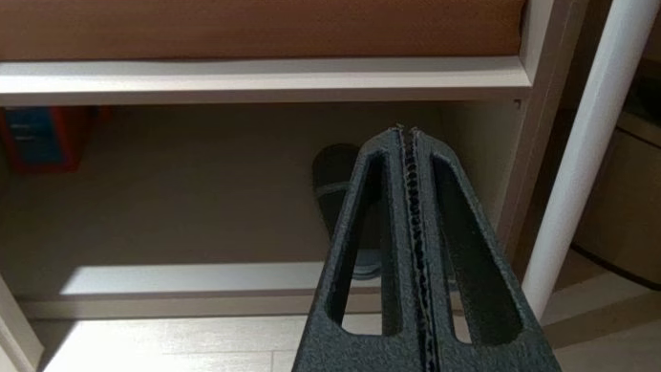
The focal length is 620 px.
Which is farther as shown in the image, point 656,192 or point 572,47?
point 656,192

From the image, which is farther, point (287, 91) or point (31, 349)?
point (31, 349)

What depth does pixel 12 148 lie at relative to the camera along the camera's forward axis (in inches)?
41.02

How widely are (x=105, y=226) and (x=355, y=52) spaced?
542 millimetres

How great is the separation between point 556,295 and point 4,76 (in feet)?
2.707

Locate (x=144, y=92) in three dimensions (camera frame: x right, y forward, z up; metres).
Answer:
(-0.198, 0.662, 0.100)

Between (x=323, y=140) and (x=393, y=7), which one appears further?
(x=323, y=140)

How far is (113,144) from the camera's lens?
1.126 m

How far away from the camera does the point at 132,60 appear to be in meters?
0.695

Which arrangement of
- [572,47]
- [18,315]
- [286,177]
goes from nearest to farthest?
[572,47]
[18,315]
[286,177]

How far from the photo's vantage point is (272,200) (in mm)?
1033

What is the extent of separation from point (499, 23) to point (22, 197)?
0.818 metres

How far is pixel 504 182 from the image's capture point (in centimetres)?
77.1

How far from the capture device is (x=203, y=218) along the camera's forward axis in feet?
3.310

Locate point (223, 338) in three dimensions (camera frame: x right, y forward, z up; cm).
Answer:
(-15.9, 92.4, -22.6)

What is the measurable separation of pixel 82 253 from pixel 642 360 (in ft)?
2.807

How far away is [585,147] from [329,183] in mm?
481

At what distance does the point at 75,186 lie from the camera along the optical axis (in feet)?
3.468

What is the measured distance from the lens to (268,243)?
0.974 m

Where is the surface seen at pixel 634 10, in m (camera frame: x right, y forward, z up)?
(0.259, 0.518, 0.149)

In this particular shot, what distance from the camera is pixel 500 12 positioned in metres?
0.666

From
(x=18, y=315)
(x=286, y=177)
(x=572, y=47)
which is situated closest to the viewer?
(x=572, y=47)

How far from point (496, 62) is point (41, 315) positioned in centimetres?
74.3
